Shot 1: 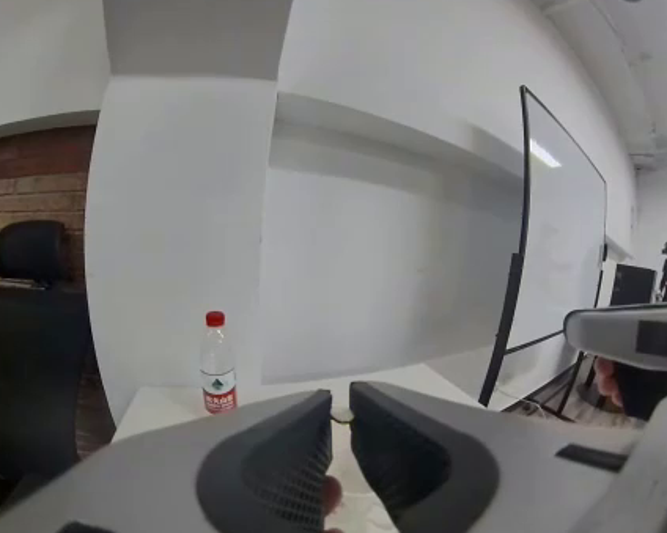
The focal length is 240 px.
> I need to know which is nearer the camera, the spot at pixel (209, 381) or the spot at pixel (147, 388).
the spot at pixel (209, 381)
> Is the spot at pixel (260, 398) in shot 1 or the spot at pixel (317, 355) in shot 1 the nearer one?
the spot at pixel (260, 398) in shot 1
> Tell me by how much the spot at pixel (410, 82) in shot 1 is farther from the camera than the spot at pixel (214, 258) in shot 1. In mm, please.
130 millimetres
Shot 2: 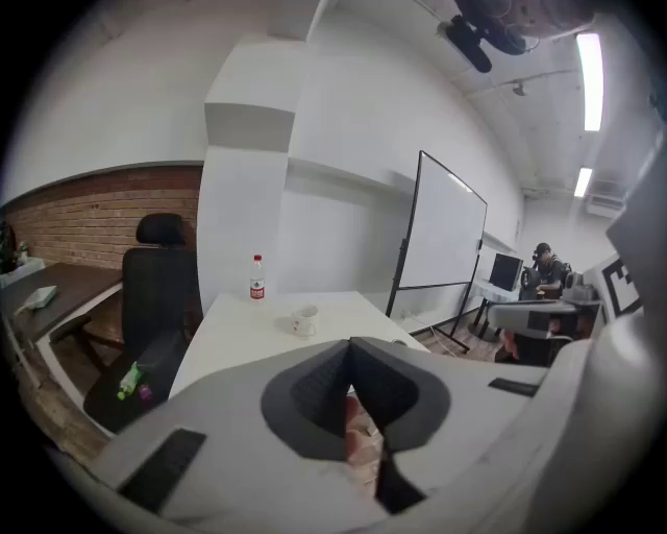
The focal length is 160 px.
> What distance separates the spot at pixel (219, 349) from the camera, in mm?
360 millimetres
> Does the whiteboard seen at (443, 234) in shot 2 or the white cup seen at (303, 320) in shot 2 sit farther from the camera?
the whiteboard
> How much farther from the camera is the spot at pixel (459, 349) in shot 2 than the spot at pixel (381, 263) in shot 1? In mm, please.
765 millimetres
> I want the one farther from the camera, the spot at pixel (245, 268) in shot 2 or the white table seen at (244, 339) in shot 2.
the spot at pixel (245, 268) in shot 2
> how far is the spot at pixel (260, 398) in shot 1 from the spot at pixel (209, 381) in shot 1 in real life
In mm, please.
163 millimetres
